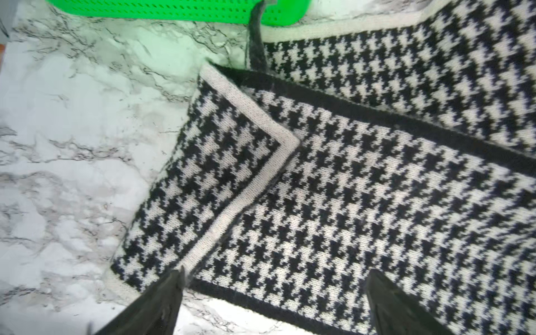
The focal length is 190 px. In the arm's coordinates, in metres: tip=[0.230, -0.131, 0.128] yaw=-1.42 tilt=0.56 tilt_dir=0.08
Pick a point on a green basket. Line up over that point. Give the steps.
Green basket: at (213, 11)
Spot straight below the gripper: (266, 230)
Offset right in the picture ≈ -0.057 m
Offset up in the picture ≈ 0.221 m
Picture right, in the arm's axes = (cos(yaw), sin(yaw)) = (cos(-1.42), sin(-1.42)) = (0.150, -0.989)
Picture up, in the arm's axes = (-sin(yaw), cos(yaw)) = (0.989, 0.150)
Move = offset right · picture right + offset up · picture up = -0.057 · (0.150, -0.989) + 0.221 · (0.989, 0.150) = (0.210, 0.090) m
Target = tip + move = (0.230, -0.131) + (0.210, 0.090) = (0.440, -0.041) m
Length of the move = √(0.210² + 0.090²) = 0.228 m
Lined up to begin with (within 0.02 m)? 0.228 ≥ 0.02, so no
